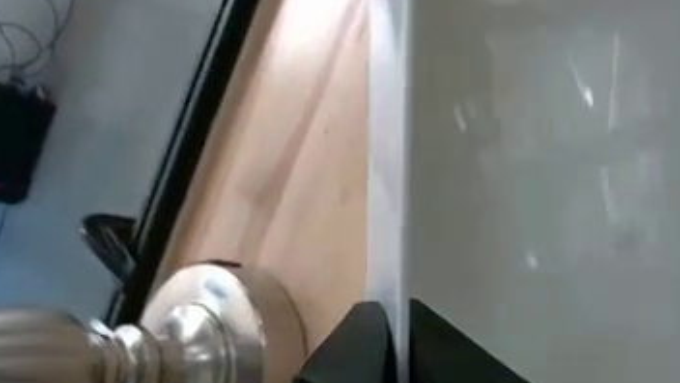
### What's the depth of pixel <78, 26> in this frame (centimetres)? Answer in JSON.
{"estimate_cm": 278.6}

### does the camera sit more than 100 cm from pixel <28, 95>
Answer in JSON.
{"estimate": true}

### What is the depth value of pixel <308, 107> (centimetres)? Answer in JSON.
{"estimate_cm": 39.2}

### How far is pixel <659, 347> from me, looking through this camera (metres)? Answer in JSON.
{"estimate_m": 0.219}

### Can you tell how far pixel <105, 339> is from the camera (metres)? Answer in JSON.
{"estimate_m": 0.291}

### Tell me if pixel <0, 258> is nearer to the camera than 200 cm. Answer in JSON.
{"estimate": false}

